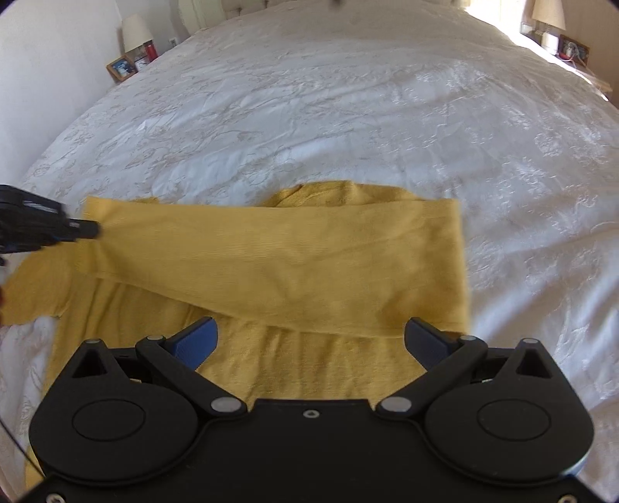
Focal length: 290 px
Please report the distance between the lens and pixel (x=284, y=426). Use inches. I'd estimate 2.0 inches.
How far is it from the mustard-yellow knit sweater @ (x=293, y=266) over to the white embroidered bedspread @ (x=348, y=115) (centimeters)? I get 24.7 centimeters.
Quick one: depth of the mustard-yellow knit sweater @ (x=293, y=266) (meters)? 0.224 meters from the camera.
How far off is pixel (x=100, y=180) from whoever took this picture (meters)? Somewhere near 0.374 meters.
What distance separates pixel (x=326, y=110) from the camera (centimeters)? Approximately 37.5 centimeters.
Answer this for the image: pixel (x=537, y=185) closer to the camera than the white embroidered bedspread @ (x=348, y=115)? yes
